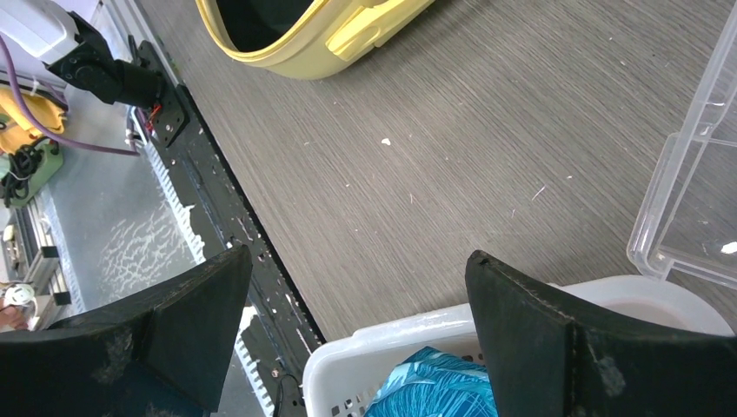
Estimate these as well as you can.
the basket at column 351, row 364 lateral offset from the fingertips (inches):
left 0.3
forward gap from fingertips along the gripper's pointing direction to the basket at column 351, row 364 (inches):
0.6
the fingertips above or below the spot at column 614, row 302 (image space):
above
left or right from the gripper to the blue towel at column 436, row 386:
right
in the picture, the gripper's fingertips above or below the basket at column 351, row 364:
above
